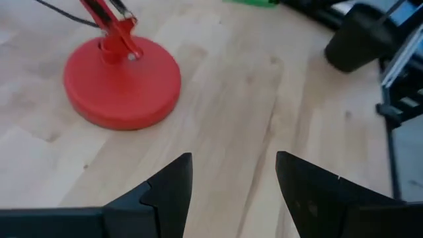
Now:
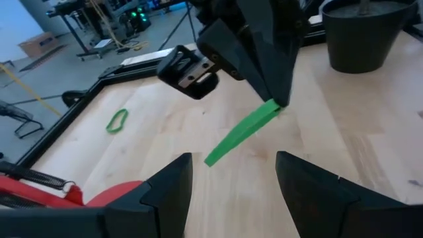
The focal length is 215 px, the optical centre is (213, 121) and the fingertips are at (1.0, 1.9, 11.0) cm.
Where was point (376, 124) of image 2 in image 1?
[322, 104]
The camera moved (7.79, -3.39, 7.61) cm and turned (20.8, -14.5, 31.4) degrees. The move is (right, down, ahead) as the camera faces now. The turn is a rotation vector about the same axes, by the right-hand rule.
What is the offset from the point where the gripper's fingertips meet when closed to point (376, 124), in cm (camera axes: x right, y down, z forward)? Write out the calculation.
In image 1: (322, 104)
Lens distortion: small, but there's too little parallax to triangulate reliably
Estimated depth ≈ 26.9 cm
Right of the camera ≈ 20.7 cm
Down from the camera ≈ 0.4 cm
From the fingertips = (right, down, depth) − fingertips = (20.7, 0.4, 26.9) − (1.0, 1.9, 11.0) = (19.7, -1.5, 15.9) cm
Is that point where the fingertips would close? no
